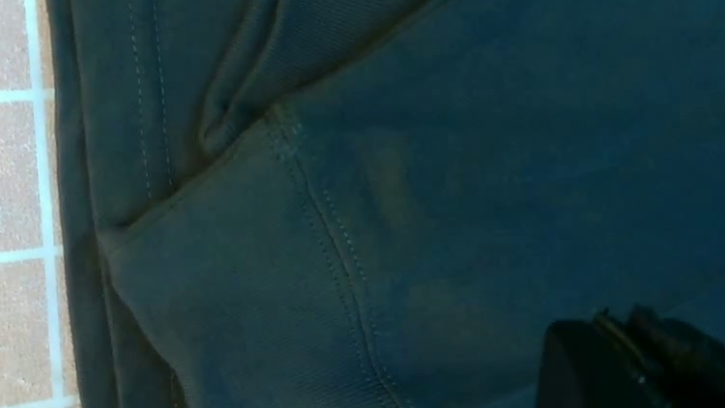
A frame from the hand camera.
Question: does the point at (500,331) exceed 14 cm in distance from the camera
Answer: Yes.

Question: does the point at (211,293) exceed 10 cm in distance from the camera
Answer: Yes.

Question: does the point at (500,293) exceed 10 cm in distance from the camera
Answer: Yes.

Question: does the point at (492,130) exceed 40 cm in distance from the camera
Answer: No.

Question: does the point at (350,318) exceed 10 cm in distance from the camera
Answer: Yes.

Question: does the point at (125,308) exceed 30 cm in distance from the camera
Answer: No.

